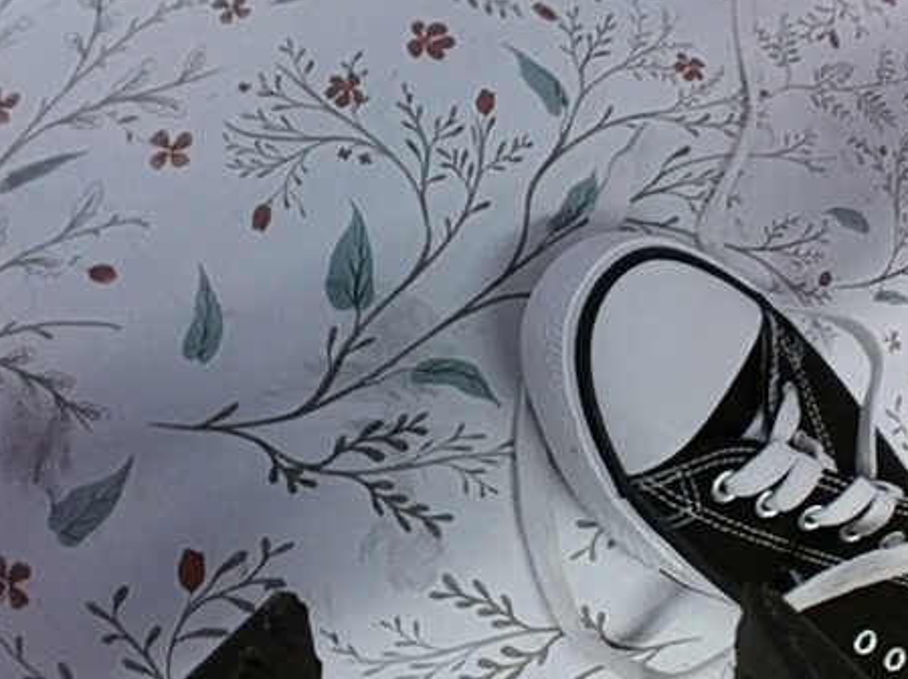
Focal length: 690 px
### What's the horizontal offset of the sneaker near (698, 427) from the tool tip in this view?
1.8 in right

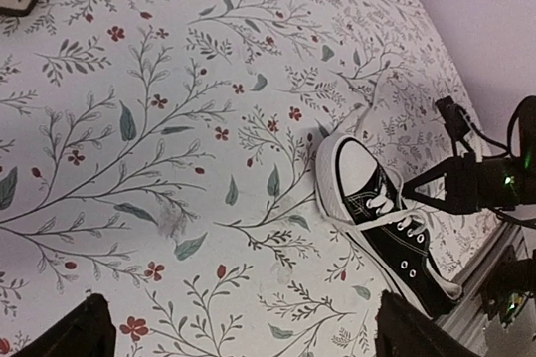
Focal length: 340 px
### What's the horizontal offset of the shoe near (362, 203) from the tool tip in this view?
4.4 in right

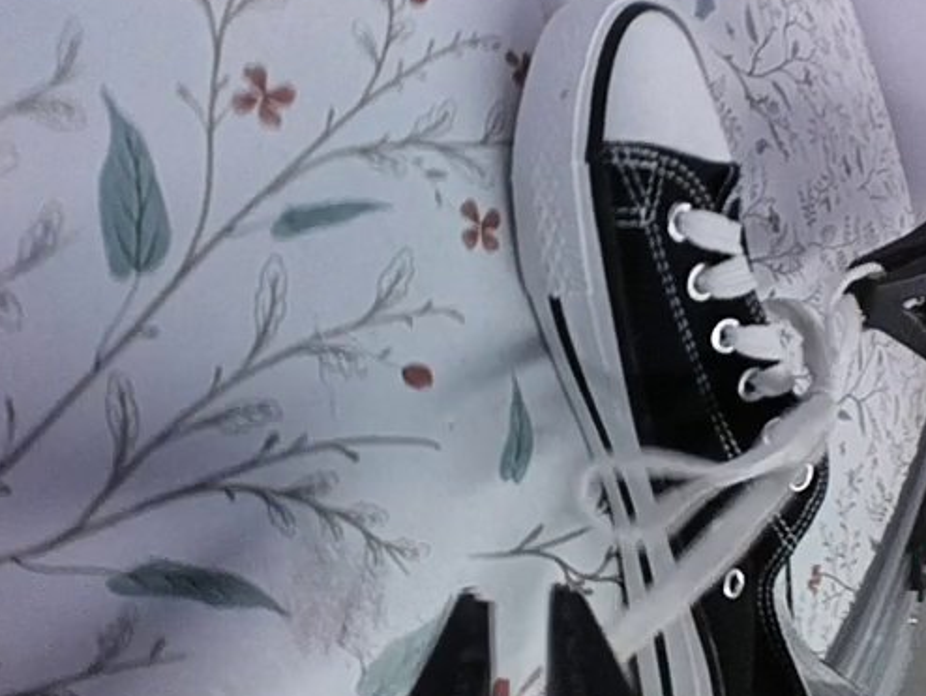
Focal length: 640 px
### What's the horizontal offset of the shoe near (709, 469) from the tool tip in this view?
1.8 in right

